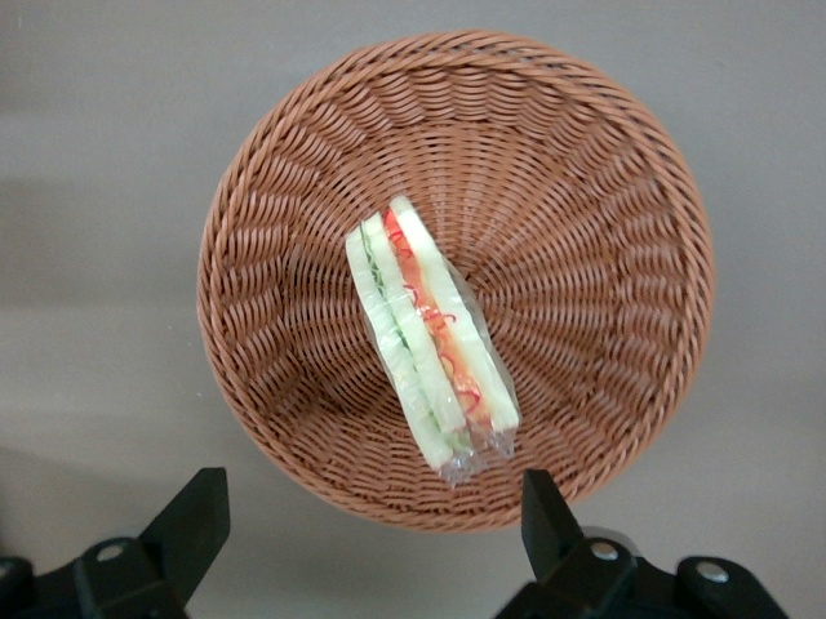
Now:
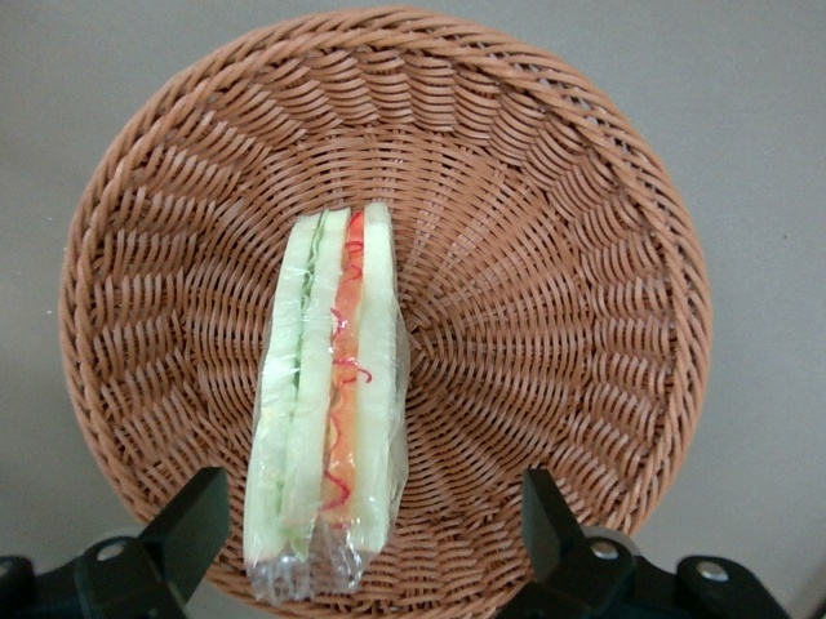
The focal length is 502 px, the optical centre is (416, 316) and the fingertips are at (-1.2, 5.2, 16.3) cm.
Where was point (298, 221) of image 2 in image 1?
[347, 237]
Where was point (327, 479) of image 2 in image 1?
[459, 395]
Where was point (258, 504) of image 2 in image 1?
[422, 430]
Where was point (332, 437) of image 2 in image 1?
[449, 368]
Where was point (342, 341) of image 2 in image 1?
[422, 303]
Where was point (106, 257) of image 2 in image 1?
[227, 291]
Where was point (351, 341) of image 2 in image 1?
[428, 299]
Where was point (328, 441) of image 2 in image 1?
[447, 371]
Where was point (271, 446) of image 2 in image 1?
[412, 391]
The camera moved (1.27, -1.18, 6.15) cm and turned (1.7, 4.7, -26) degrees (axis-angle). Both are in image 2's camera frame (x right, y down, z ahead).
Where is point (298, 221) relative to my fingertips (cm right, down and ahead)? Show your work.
Same point in image 1: (347, 237)
Lens distortion: small
With the camera's turn undone = (347, 237) rotated by (-1.7, -4.7, 26) degrees = (345, 219)
Shift in x = 345 - 298 = 47 px
Pixels from centre = 345 - 416 = -71 px
Depth = (focal length * move right - pixels from centre * move ahead) / shift = (502 * 1.27 - (-71) * 6.15) / 47 = (637.54 - (-436.65)) / 47 = 1074.19 / 47 = 22.9 cm
Right of the camera = (x - centre x) * depth / focal length = (298 - 416) * 22.9 / 502 = -5.4 cm
Down from the camera = (y - centre y) * depth / focal length = (221 - 316) * 22.9 / 502 = -4.3 cm
Offset = (right, down, depth) - fingertips = (-5.4, -4.3, 22.9) - (-1.2, 5.2, 16.3) = (-4.2, -9.5, 6.6) cm
If I closed now, would that point be between the fingertips? no
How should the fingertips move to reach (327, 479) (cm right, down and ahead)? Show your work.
Same point in image 1: (459, 395)
Lens distortion: small
With the camera's turn undone = (459, 395) rotated by (-1.7, -4.7, 26) degrees = (377, 412)
Shift in y = 412 - 479 = -67 px
Pixels from centre = 412 - 316 = 96 px
Depth = (focal length * move down - pixels from centre * move ahead) / shift = (502 * (-1.18) - 96 * 6.15) / (-67) = (-592.36 - 590.4) / (-67) = -1182.76 / (-67) = 17.7 cm
Right of the camera = (x - centre x) * depth / focal length = (327 - 416) * 17.7 / 502 = -3.1 cm
Down from the camera = (y - centre y) * depth / focal length = (479 - 316) * 17.7 / 502 = 5.7 cm
Offset = (right, down, depth) - fingertips = (-3.1, 5.7, 17.7) - (-1.2, 5.2, 16.3) = (-1.9, 0.5, 1.4) cm
If I closed now, would that point be between the fingertips? maybe
